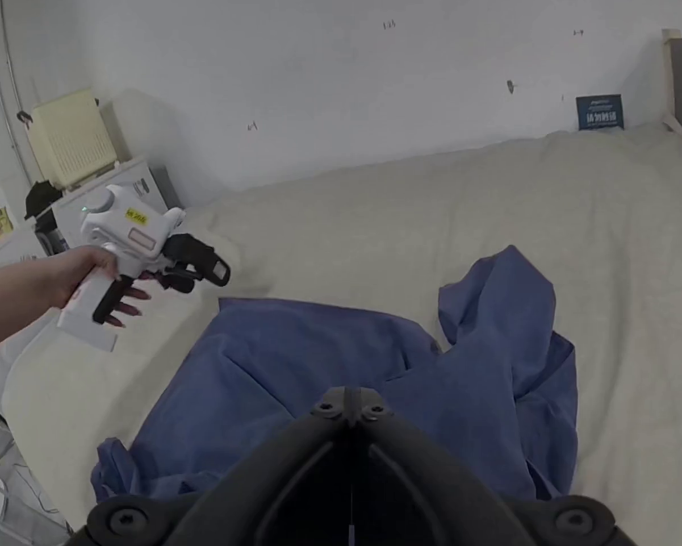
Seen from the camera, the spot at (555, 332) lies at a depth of 10.7 in.
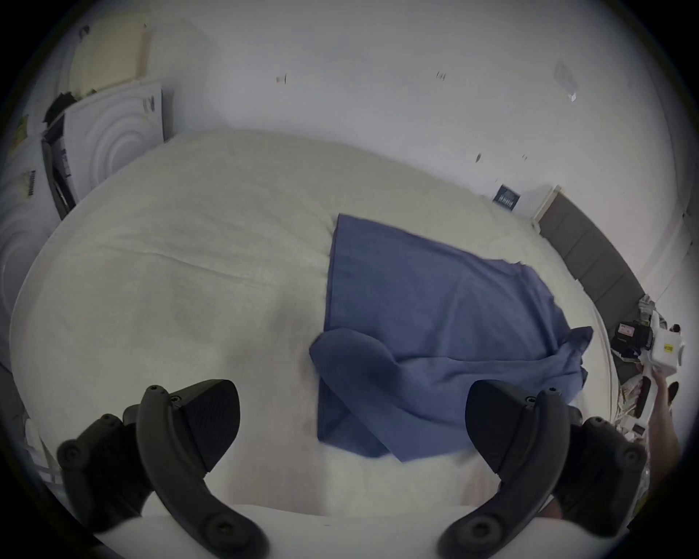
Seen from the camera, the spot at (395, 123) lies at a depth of 28.6 in.
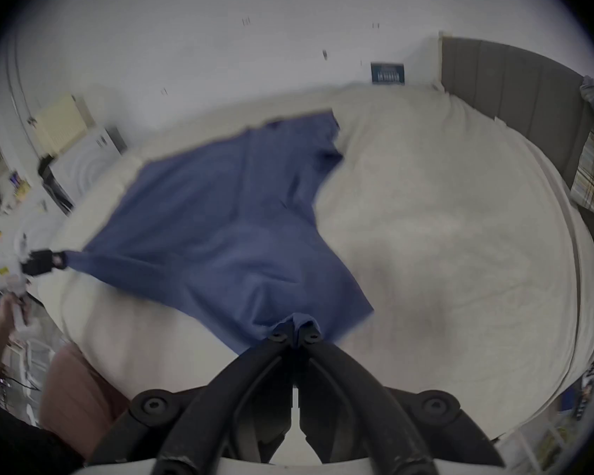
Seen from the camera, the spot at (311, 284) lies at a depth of 7.3 in.
